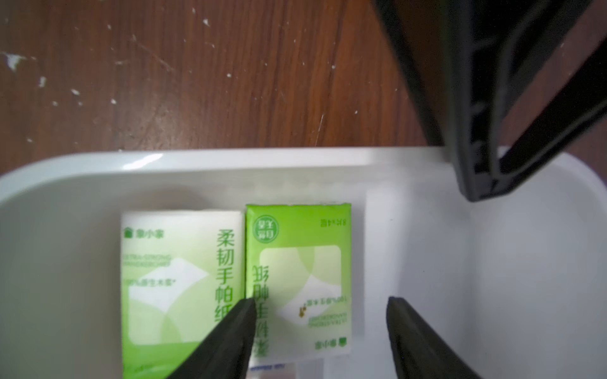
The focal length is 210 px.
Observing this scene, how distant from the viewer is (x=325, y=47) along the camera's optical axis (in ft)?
0.45

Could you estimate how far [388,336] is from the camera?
142mm

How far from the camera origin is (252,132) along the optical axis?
0.427 feet

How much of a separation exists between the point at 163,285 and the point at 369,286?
0.12m

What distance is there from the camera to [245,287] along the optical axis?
0.09 metres

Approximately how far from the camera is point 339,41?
0.14 m

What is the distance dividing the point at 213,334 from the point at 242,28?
0.485 feet

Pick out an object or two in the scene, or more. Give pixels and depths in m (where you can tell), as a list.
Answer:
- storage box (229, 162)
- bright green packet (299, 236): 0.096 m
- paler green packet (177, 279): 0.085 m

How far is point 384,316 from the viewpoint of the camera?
142 millimetres

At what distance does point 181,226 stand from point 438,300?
0.16m

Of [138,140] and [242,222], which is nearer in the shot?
[242,222]

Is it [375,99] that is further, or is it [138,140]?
[375,99]

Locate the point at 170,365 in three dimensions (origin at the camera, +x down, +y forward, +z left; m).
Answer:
(0.065, 0.084, 0.055)

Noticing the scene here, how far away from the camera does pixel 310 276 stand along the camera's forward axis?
0.317ft

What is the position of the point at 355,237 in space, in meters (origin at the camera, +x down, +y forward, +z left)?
(0.028, 0.137, -0.030)

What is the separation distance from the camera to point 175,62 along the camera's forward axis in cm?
12.2

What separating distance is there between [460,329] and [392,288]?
0.05m
